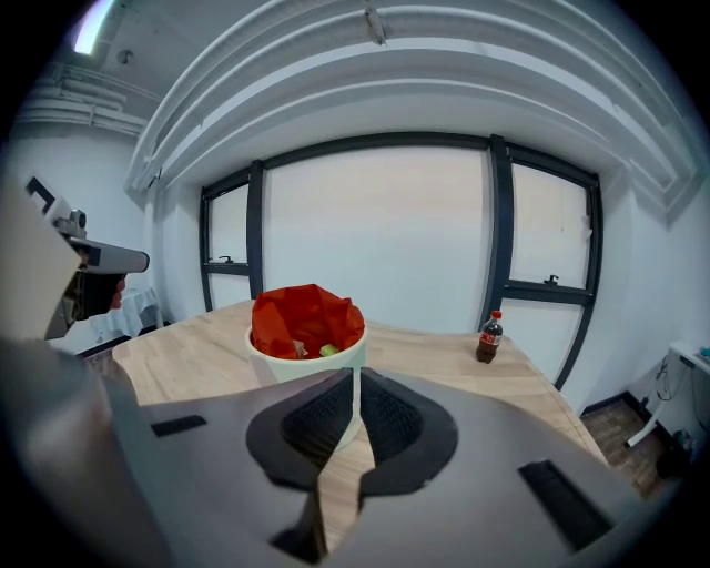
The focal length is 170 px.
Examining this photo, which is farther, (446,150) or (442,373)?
(446,150)

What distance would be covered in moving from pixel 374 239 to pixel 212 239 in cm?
172.6

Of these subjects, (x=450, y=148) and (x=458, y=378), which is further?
(x=450, y=148)

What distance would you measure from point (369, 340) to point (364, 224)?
715mm

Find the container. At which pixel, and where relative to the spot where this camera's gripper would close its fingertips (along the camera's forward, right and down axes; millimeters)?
(307, 334), offset (220, -93, 46)

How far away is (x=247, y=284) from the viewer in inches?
52.73

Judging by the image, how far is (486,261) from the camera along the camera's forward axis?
2.778 ft

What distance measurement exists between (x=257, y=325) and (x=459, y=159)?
124.3 cm

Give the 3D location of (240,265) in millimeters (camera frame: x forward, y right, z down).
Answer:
(1303, -1033, -180)

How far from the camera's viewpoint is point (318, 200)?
105.6 centimetres

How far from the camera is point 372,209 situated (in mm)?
974

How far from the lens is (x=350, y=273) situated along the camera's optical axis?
42.94 inches

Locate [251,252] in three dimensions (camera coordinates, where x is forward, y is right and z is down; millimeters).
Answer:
(1193, -842, -269)

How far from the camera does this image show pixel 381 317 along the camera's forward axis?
3.567 ft

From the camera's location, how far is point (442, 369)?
0.407 metres

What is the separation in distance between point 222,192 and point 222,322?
4.738 feet

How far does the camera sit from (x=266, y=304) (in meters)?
0.239

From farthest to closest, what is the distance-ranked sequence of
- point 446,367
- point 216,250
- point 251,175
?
point 216,250
point 251,175
point 446,367
